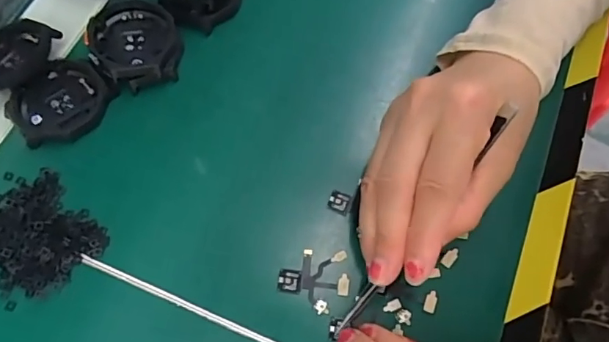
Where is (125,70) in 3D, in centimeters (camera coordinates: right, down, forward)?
(-9.9, -5.5, 27.1)

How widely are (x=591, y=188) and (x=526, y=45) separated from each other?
28.3cm

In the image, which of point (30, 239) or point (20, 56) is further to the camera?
point (20, 56)

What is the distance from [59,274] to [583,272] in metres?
0.417

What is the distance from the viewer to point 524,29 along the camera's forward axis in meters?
0.254

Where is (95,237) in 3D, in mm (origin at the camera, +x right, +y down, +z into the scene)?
(-106, 34, 251)

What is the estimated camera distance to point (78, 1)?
0.309 m

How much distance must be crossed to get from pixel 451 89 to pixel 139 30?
0.612 ft

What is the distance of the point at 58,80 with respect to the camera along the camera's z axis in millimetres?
284

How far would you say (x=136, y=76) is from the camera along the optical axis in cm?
27.4

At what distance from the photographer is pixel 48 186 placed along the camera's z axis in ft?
0.853

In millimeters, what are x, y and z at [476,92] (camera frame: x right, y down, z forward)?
(73, -33, 208)

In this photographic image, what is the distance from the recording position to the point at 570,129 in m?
0.285

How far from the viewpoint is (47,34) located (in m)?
0.282

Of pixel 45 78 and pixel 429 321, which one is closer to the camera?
pixel 429 321

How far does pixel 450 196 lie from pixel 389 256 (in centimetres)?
3.8

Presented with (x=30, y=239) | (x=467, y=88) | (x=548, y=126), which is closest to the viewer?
(x=467, y=88)

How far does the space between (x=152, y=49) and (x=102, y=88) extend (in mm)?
37

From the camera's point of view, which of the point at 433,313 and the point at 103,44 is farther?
the point at 103,44

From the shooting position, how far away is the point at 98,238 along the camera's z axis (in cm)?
25.1

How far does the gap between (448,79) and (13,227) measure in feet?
0.725

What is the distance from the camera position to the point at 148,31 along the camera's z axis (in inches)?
11.50

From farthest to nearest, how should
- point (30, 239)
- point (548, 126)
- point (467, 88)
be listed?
point (548, 126)
point (30, 239)
point (467, 88)
